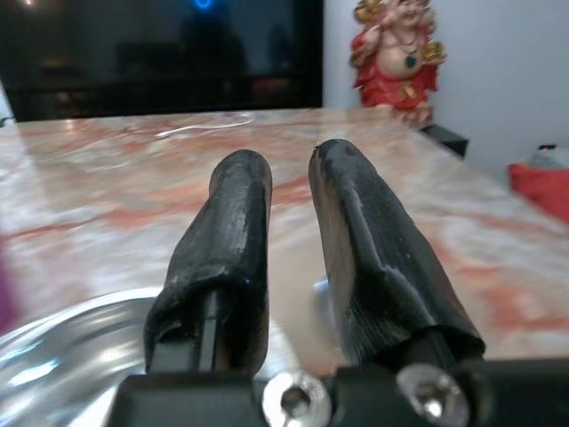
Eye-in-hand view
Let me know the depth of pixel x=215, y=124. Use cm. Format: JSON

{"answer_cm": 80.7}

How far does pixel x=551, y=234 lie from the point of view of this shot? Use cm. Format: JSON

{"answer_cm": 35.3}

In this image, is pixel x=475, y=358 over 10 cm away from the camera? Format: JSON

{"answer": false}

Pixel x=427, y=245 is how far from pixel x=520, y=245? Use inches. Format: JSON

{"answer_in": 12.7}

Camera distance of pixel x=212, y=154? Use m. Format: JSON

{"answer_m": 0.606}

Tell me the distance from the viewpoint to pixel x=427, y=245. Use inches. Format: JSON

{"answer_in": 3.0}

